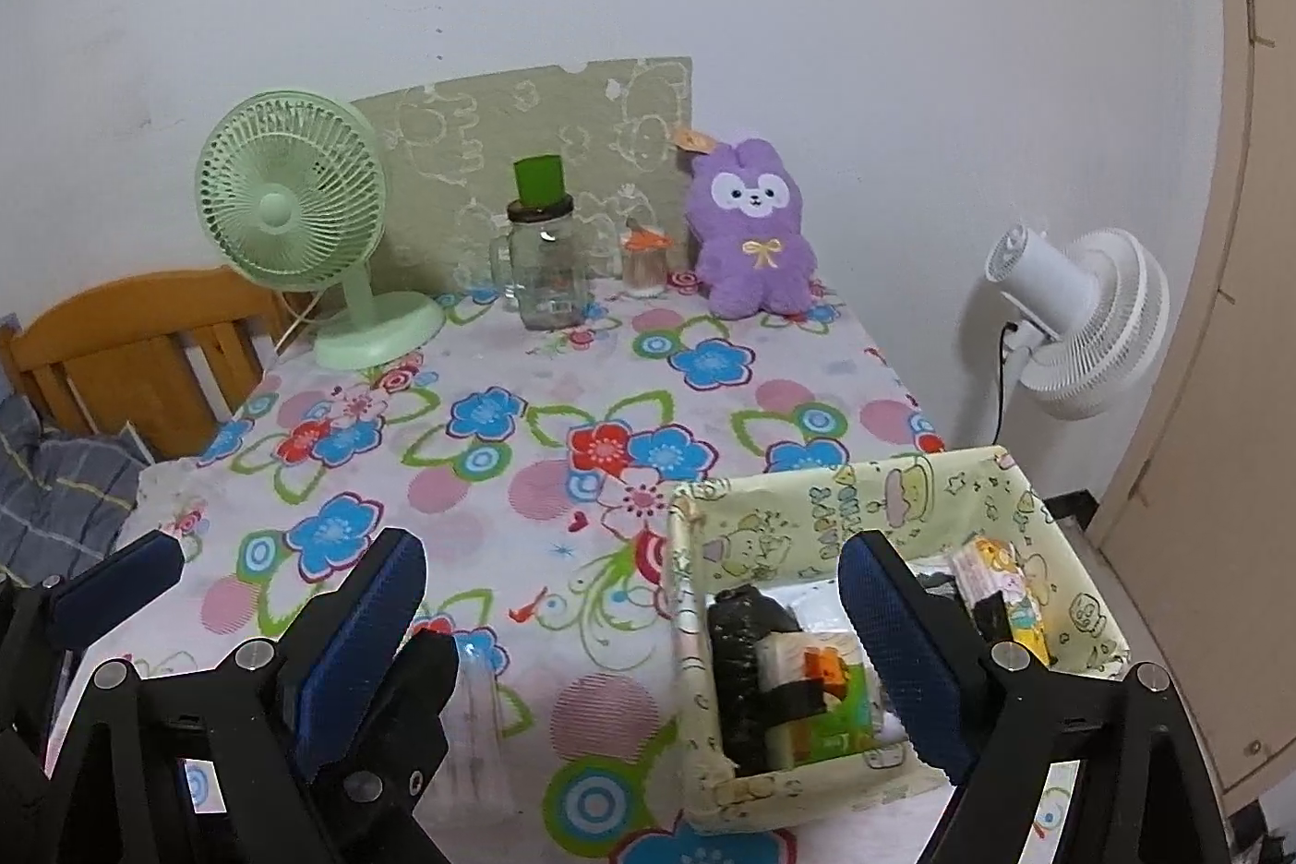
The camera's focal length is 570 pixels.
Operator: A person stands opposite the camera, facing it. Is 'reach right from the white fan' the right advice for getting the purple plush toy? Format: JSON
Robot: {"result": "yes"}
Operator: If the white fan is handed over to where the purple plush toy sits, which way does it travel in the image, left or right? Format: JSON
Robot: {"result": "left"}
